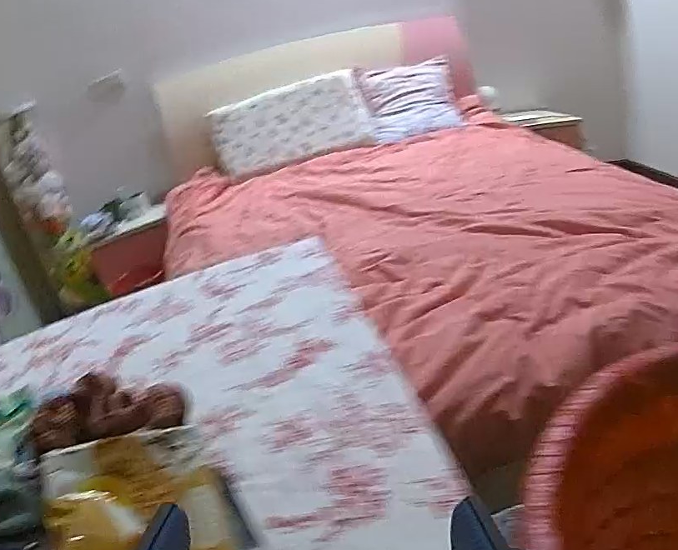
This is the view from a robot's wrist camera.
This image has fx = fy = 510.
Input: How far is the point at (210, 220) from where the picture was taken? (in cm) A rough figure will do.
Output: Around 169 centimetres.
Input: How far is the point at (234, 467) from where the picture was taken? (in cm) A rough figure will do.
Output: Around 25 centimetres.
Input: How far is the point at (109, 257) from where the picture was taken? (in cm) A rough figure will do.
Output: Around 207 centimetres.
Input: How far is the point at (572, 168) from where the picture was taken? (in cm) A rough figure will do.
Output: Around 147 centimetres.
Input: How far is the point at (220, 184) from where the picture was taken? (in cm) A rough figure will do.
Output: Around 206 centimetres.
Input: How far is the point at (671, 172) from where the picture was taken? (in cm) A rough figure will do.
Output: Around 249 centimetres.
